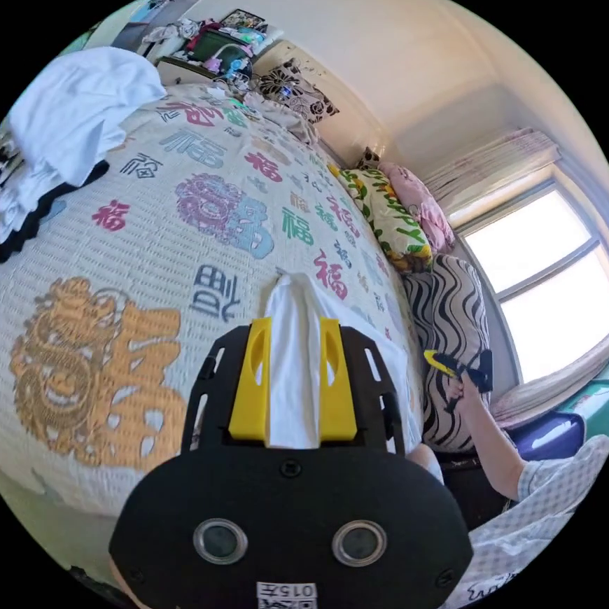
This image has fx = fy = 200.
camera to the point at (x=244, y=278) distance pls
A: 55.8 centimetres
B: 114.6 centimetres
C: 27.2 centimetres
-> C: 27.2 centimetres
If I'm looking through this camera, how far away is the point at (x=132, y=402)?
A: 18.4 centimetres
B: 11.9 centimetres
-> B: 11.9 centimetres
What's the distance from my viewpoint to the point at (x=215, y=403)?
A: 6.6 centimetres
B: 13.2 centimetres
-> A: 6.6 centimetres
